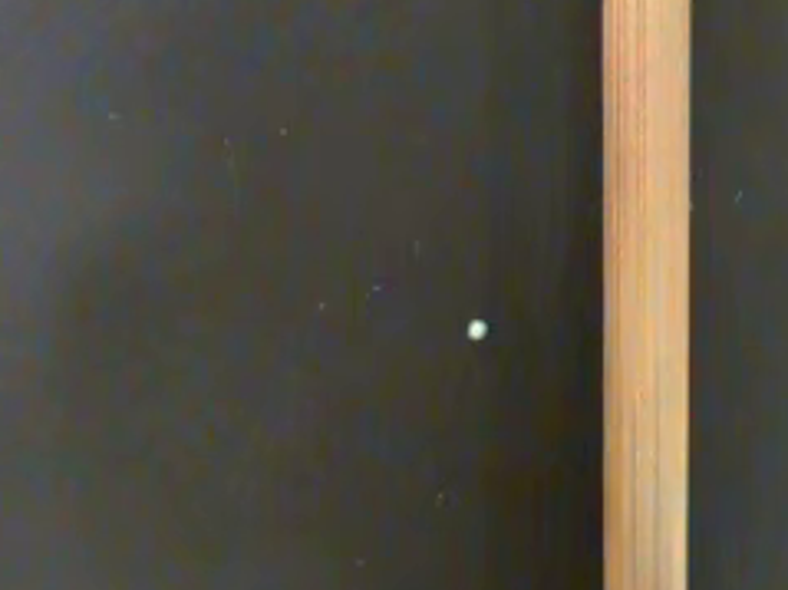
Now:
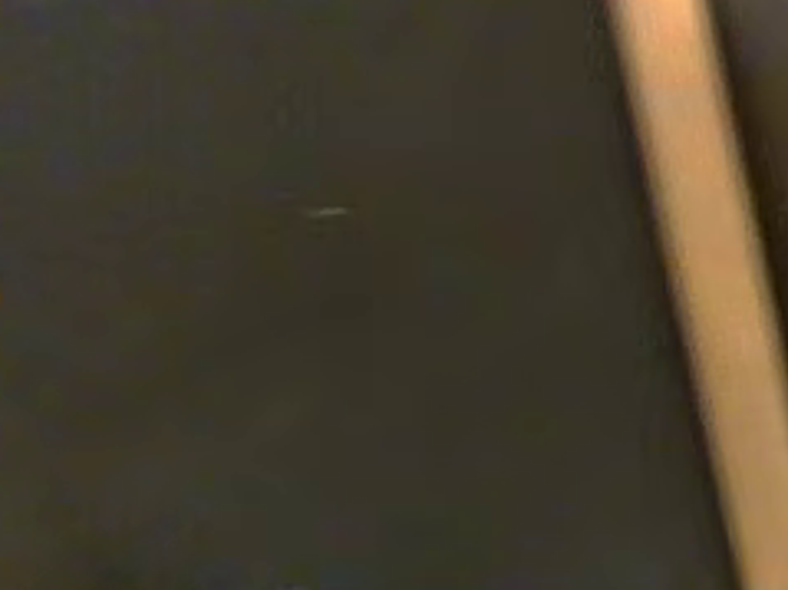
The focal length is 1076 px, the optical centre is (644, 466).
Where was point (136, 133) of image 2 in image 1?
out of view
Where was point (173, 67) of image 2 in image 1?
out of view
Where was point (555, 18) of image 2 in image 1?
out of view
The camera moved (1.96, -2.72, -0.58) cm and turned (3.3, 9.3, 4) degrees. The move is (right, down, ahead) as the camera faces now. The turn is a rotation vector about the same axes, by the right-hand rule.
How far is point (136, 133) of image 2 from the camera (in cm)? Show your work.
In image 1: out of view, so can't triangulate
Depth by eye ≈ 9.1 cm
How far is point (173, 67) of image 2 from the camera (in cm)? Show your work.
In image 1: out of view, so can't triangulate
Depth by eye ≈ 9.1 cm
